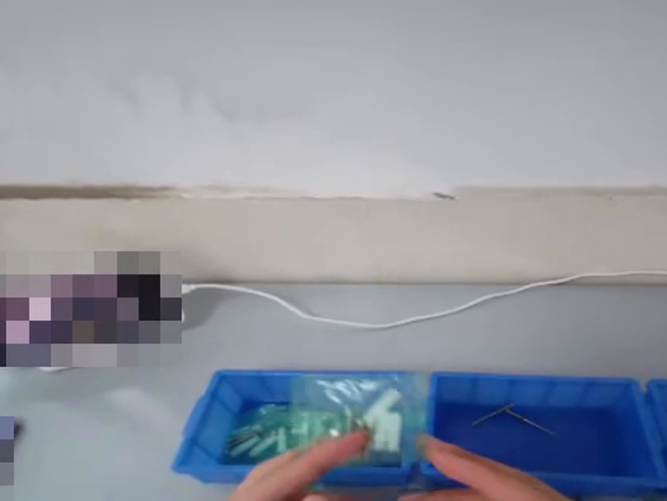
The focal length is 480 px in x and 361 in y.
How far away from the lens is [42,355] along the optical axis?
42.6 cm

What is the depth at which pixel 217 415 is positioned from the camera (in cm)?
33.7

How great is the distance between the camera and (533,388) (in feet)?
1.009

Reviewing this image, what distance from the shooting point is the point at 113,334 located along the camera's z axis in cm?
44.3

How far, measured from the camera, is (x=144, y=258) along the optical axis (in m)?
0.468

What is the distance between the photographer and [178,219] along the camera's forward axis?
0.492m

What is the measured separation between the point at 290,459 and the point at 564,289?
36.6 centimetres

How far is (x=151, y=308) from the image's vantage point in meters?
0.457

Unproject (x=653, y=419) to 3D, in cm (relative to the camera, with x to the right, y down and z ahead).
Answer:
(20.2, 13.8, 25.4)

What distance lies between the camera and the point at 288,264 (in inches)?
19.99

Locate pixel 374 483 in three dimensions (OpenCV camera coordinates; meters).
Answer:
(0.023, 0.194, 0.275)

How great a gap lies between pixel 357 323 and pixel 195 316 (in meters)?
0.147

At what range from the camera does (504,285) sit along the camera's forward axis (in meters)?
0.490

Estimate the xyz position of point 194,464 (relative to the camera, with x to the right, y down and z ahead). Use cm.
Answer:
(-8.9, 18.0, 29.9)
